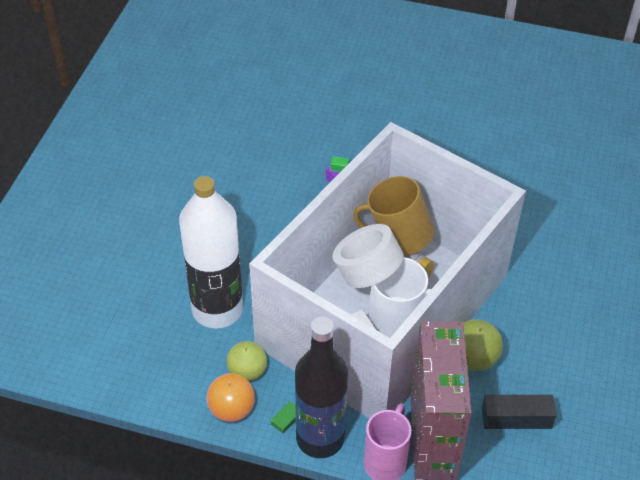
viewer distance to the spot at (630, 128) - 2.15 m
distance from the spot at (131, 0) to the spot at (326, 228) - 0.89 m
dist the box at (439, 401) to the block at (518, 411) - 0.24 m
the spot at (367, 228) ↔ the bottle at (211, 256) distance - 0.28 m
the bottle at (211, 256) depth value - 1.69 m
